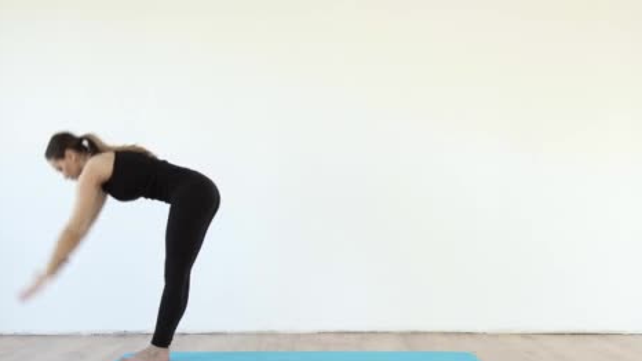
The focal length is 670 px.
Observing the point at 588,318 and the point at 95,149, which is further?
the point at 588,318

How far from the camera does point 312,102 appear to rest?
13.5 feet

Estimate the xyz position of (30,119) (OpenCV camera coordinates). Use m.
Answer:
(-1.79, -0.38, 4.09)

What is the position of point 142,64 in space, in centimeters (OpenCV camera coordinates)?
(-111, -72, 411)

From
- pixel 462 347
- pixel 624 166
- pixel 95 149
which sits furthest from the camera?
pixel 624 166

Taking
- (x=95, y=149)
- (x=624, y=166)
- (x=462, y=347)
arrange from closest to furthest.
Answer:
(x=95, y=149)
(x=462, y=347)
(x=624, y=166)

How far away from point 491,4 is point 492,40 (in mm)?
224

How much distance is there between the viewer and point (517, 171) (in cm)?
413

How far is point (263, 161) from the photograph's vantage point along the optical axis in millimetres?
4091

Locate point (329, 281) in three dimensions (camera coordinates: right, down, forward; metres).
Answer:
(0.05, 0.61, 4.06)

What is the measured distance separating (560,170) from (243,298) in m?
2.08

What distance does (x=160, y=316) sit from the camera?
9.68 feet

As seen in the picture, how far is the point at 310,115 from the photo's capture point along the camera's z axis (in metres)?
4.11

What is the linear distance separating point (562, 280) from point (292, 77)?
204 centimetres

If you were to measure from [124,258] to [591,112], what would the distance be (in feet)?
9.80

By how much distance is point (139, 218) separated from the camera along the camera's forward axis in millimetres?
4055

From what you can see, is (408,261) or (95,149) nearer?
(95,149)

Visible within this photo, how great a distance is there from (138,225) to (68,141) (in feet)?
4.70

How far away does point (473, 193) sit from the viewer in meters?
4.11

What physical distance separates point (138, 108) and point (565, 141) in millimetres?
2627

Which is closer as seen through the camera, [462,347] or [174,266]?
[174,266]

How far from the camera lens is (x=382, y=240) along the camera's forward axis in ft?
13.4

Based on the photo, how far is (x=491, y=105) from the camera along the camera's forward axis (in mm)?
4140
